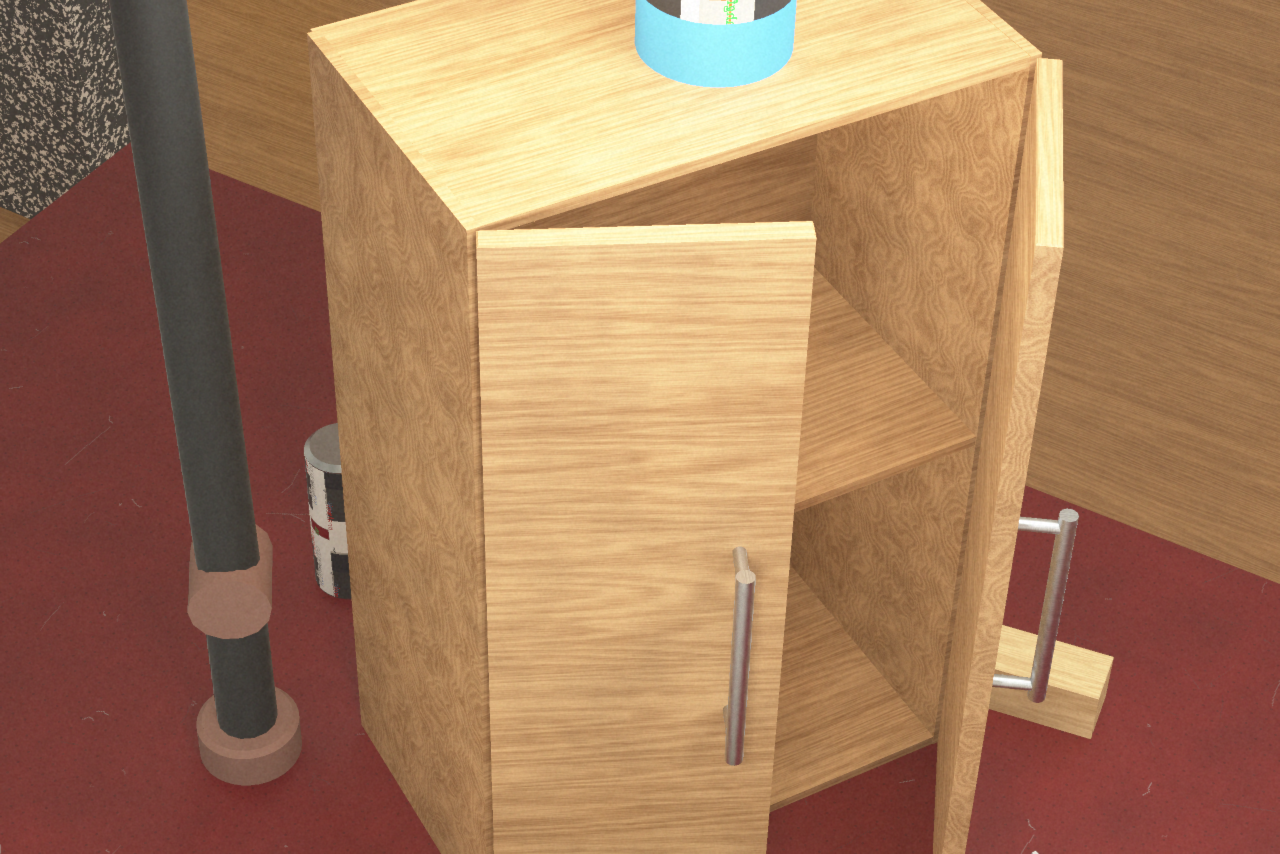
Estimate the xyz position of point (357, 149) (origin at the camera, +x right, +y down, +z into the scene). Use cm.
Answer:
(-15.4, -15.2, 139.7)

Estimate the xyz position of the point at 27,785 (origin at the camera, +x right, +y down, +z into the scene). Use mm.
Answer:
(-418, 245, 1744)

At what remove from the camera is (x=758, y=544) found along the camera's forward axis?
142.5 cm

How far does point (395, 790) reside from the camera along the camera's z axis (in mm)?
1747

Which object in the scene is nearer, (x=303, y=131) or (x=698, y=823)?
(x=698, y=823)

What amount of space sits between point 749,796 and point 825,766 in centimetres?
20.2

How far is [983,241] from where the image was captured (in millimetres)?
1516

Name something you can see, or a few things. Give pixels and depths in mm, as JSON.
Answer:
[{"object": "block", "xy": [1066, 687], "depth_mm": 1773}]

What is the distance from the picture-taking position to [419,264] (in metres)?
1.36

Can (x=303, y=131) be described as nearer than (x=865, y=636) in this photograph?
No

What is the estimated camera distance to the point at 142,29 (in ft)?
4.45

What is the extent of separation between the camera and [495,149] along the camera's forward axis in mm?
1334

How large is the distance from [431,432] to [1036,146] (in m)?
0.37

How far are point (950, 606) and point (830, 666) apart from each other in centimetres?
15.9

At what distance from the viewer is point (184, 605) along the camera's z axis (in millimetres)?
1874

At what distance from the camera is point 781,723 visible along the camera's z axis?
1790 mm

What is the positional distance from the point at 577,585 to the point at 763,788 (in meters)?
0.21

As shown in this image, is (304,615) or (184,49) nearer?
(184,49)
